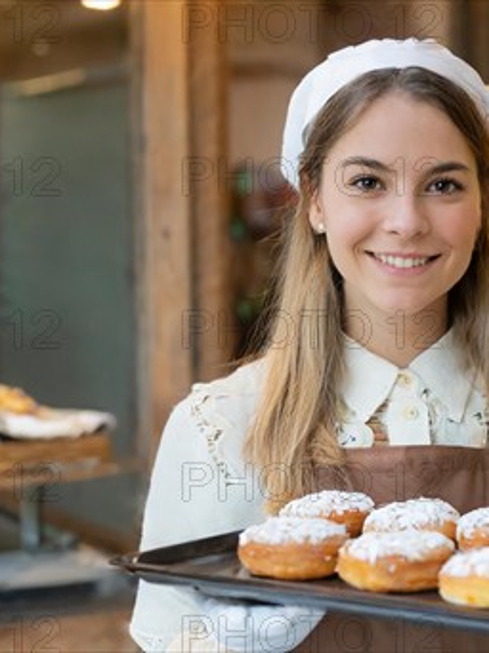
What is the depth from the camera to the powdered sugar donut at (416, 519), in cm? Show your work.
Opposite edges: (366, 516), (457, 522)
True span parallel to the image plane ≈ 12.7 cm
Apparent span = √((457 − 366)² + (522 − 516)²) = 91 px
Focal length ≈ 1490 px
Distance = focal length × true span / apparent span = 1490 × 12.7 / 91 = 207.9 cm
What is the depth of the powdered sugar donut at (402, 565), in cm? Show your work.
Opposite edges: (338, 551), (455, 551)
True span parallel to the image plane ≈ 15.0 cm
Apparent span = 455 − 338 = 117 px
Distance = focal length × true span / apparent span = 1490 × 15.0 / 117 = 191.0 cm
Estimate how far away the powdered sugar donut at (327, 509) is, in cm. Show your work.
Opposite edges: (282, 507), (362, 529)
True span parallel to the image plane ≈ 11.8 cm
Apparent span = √((362 − 282)² + (529 − 507)²) = 83 px
Distance = focal length × true span / apparent span = 1490 × 11.8 / 83 = 211.8 cm
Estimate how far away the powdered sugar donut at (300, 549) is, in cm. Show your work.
Opposite edges: (238, 537), (350, 537)
True span parallel to the image plane ≈ 14.7 cm
Apparent span = 350 − 238 = 112 px
Distance = focal length × true span / apparent span = 1490 × 14.7 / 112 = 195.6 cm
